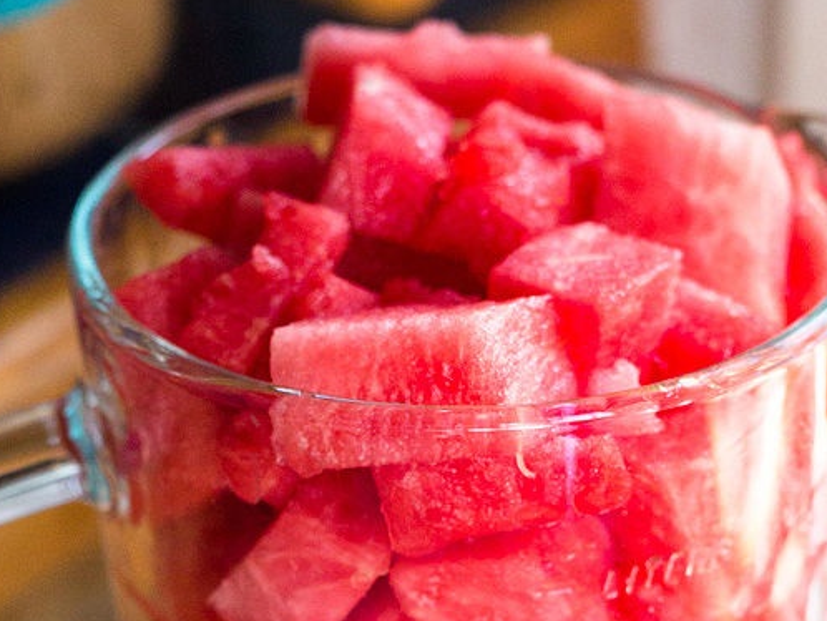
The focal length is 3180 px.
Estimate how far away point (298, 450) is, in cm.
55.2
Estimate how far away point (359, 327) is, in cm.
55.1
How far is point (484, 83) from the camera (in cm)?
60.9
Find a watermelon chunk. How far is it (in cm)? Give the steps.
Position in the image: (409, 381)
Opposite edges: (273, 409), (560, 344)
Size in pixels = √((560 − 273)² + (409 − 344)²) = 294 px
True size ≈ 5.1 cm
Distance from the camera = focal length × true size ÷ size in pixels = 3180 × 5.1 ÷ 294 = 55.2 cm
